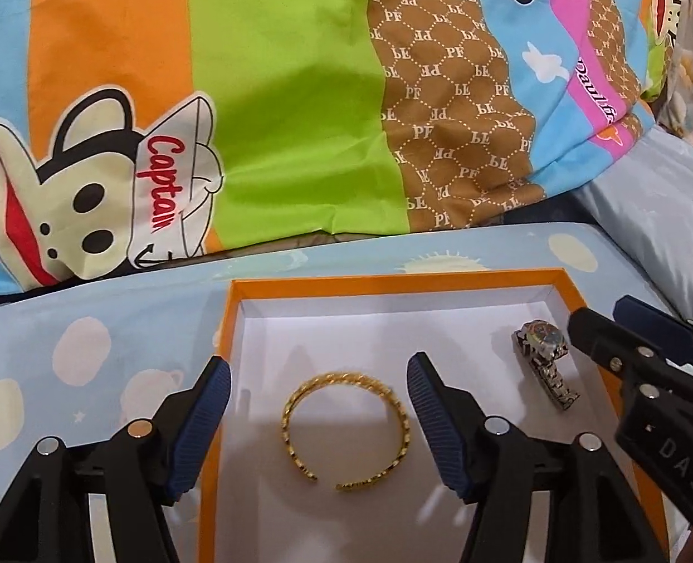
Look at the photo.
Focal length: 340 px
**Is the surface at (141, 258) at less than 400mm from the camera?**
yes

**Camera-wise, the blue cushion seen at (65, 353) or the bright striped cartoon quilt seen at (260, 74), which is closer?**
blue cushion

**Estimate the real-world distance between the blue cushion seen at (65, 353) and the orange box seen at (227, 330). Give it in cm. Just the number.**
11.9

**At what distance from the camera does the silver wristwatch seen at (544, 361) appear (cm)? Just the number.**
16.8

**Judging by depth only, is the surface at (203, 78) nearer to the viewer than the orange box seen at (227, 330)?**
no

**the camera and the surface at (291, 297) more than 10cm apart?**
yes

